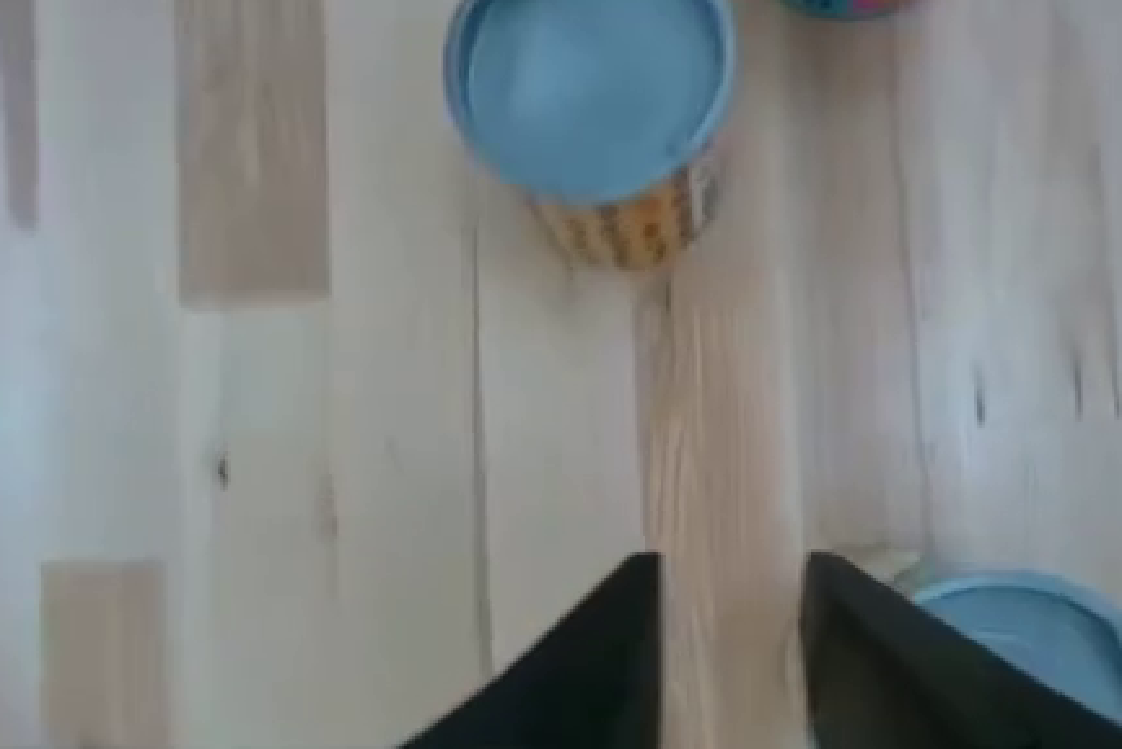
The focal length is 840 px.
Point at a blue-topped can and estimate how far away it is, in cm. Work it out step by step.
Pixel: (589, 58)
Edges: (457, 123), (721, 123)
Apparent span = 721 - 457 = 264 px
Actual span ≈ 5.7 cm
Depth = focal length · actual span / apparent span = 840 · 5.7 / 264 = 18.1 cm
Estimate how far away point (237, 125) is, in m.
0.24
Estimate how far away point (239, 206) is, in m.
0.24
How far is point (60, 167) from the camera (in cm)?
24.8
